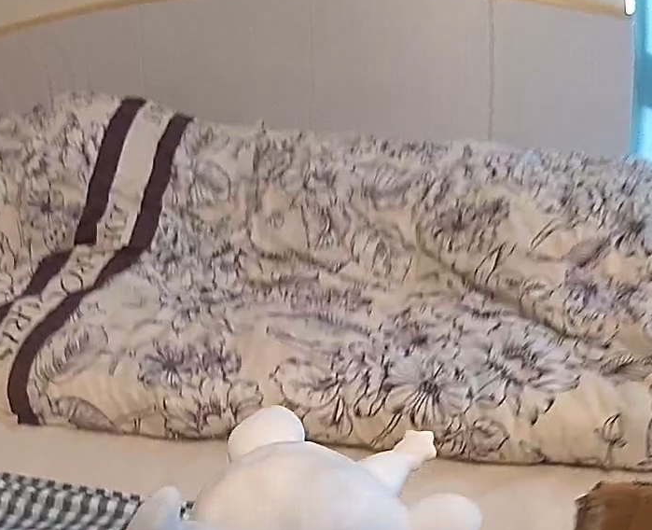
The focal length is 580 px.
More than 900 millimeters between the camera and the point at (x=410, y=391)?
No.
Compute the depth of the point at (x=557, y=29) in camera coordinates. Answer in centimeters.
114.1 centimeters.
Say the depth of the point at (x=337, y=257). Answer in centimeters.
82.0 centimeters.
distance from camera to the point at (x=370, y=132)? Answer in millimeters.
1264 millimeters.
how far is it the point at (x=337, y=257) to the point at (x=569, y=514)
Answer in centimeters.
47.6 centimeters.
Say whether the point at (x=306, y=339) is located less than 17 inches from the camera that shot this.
No.
